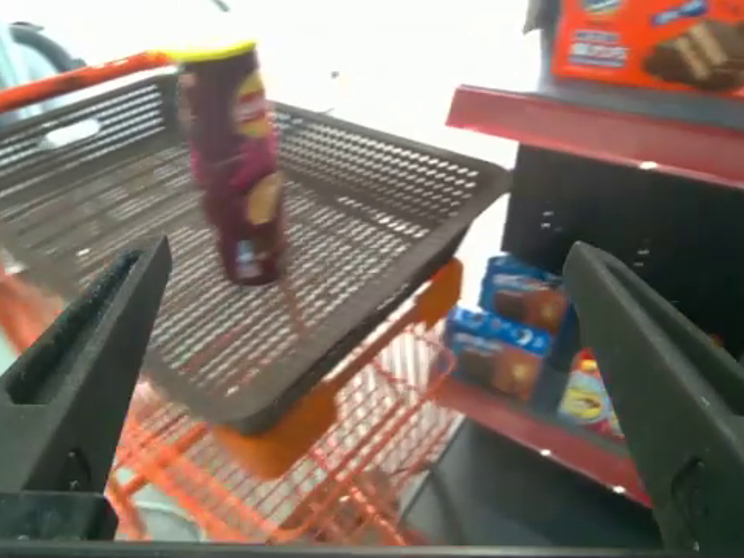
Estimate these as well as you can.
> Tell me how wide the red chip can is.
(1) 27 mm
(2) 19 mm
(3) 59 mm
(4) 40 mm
3
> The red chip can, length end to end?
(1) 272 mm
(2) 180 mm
2
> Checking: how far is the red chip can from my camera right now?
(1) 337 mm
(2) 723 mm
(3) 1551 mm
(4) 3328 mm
1
